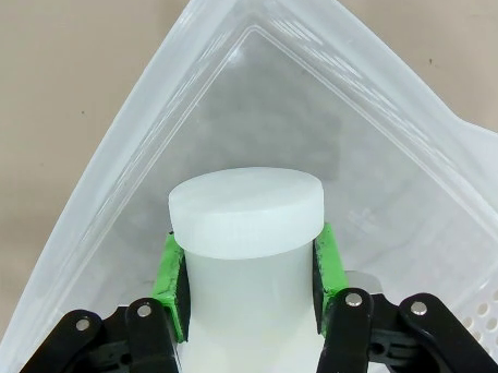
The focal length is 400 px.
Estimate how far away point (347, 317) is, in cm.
9.4
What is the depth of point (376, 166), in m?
0.160
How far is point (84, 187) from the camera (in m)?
0.081
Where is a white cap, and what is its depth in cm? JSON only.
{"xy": [238, 213], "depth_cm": 11.1}
